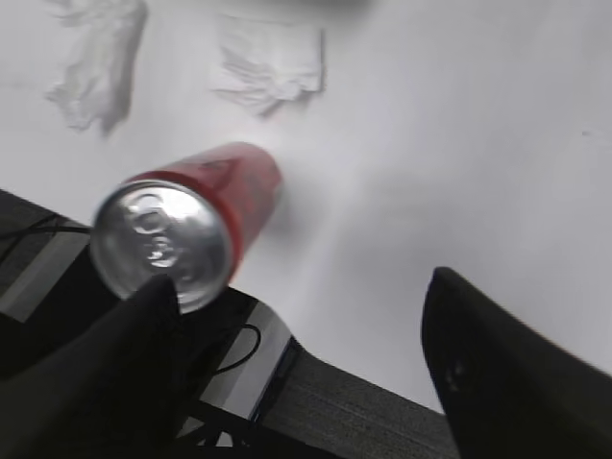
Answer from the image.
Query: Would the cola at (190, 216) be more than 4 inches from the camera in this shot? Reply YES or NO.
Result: YES
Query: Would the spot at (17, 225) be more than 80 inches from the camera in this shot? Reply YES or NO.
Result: NO
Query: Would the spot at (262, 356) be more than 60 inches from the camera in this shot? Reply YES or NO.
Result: NO
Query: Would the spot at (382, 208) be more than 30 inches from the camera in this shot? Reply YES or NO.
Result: NO
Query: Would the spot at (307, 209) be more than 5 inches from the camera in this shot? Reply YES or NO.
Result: YES
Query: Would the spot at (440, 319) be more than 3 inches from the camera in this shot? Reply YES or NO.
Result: YES
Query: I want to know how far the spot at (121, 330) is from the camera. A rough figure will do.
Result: 4 inches
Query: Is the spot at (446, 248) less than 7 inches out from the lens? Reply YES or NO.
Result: NO
